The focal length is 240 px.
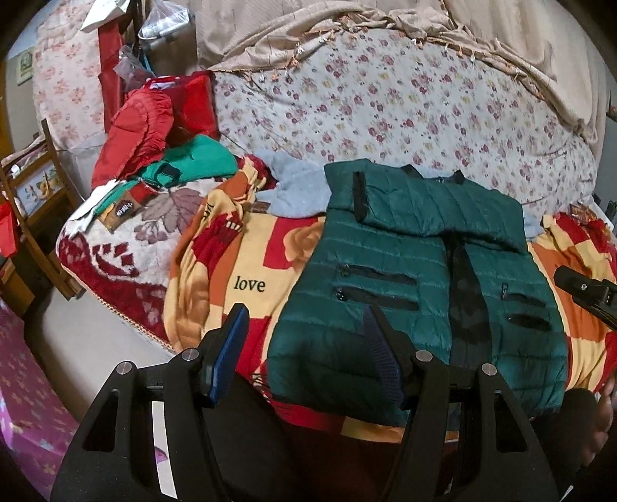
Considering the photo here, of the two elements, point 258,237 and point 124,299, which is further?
point 258,237

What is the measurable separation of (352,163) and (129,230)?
0.457 meters

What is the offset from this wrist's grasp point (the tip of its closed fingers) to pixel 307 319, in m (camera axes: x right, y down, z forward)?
(0.002, 0.040, 0.130)

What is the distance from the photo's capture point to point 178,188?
0.444 metres

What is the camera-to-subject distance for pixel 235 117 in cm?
65.3

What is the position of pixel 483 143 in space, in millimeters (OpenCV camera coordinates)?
(522, -320, 494)

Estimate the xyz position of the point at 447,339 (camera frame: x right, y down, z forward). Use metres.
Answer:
(0.161, 0.099, 0.223)

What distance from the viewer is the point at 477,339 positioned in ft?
0.729

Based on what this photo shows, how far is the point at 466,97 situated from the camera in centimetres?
45.7

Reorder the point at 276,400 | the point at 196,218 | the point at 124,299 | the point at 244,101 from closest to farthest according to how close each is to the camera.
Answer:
1. the point at 276,400
2. the point at 124,299
3. the point at 196,218
4. the point at 244,101

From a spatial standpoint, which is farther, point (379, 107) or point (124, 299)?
point (379, 107)

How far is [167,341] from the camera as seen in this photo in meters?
0.308

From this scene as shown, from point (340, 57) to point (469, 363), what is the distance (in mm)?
770

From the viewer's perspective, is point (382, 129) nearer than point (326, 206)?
No

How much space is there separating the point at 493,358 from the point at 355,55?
77.1 cm

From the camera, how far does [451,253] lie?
337 millimetres

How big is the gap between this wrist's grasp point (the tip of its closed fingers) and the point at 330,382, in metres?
0.134

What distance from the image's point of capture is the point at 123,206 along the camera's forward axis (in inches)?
13.59

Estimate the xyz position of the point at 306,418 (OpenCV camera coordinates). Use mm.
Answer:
(1, 221, 261)

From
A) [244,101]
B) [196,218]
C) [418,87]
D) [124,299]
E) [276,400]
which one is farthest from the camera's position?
[244,101]

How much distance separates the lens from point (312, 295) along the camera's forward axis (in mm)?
282

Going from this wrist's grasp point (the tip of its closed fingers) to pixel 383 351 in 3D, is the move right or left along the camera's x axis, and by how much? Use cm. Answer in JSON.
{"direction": "right", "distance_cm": 3.2}

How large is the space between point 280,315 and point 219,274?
0.143m

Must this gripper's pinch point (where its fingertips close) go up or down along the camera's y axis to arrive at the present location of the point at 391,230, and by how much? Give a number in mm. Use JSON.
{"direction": "up", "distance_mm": 70}

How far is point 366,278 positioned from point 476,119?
61.7 cm

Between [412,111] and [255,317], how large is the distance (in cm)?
63.9

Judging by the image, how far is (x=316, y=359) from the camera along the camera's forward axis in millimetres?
233
